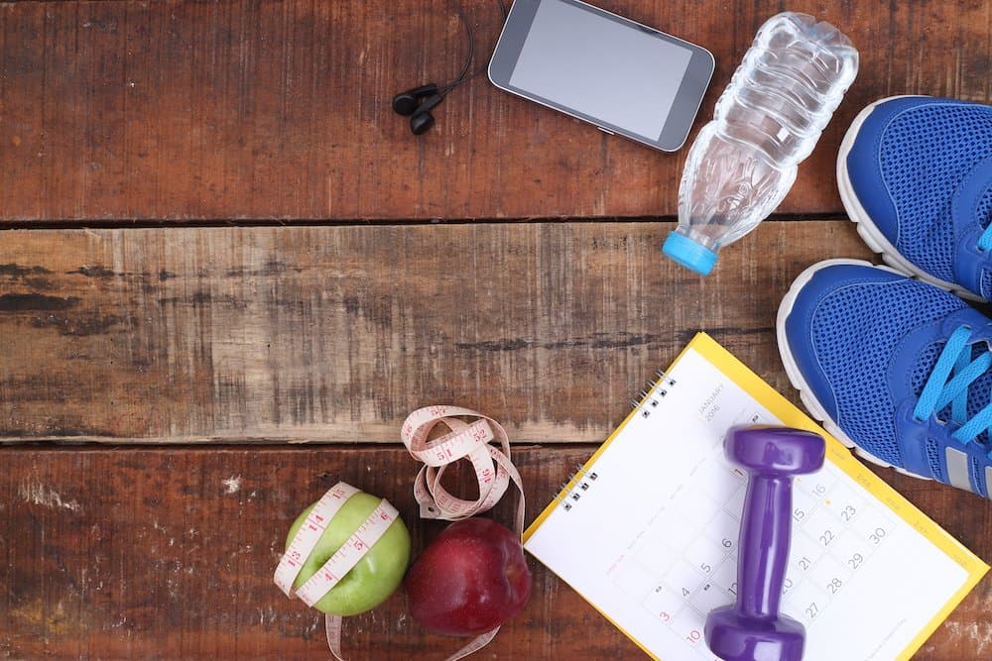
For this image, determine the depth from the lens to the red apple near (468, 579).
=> 564 millimeters
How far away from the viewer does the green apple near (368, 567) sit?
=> 571 millimeters
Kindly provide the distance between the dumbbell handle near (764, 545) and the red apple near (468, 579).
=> 177 millimeters
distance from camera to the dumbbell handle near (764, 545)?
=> 562 millimeters
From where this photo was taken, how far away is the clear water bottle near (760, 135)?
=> 611 millimeters
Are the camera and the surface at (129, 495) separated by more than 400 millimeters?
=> yes
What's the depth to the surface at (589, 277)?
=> 618 millimeters
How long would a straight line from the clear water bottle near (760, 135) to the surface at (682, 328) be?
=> 134 millimeters
